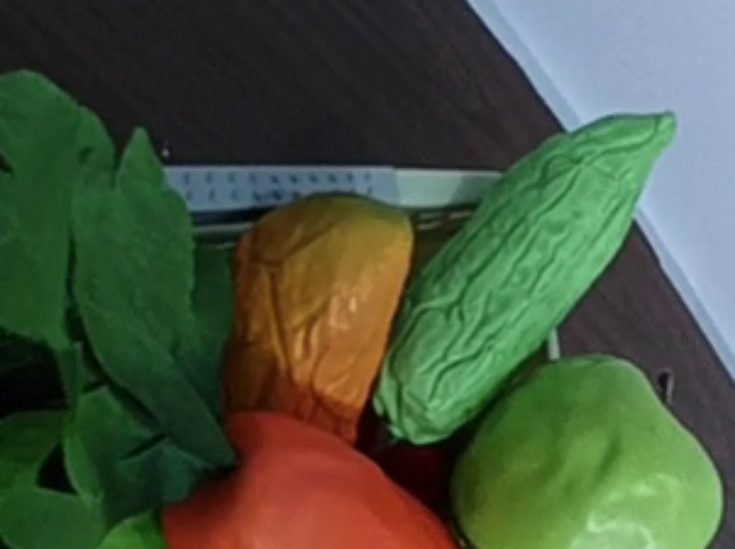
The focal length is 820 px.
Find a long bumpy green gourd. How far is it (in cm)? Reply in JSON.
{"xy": [548, 225], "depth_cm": 22.2}
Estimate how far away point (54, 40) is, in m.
0.269
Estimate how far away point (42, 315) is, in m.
0.131
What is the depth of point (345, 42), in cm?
34.7
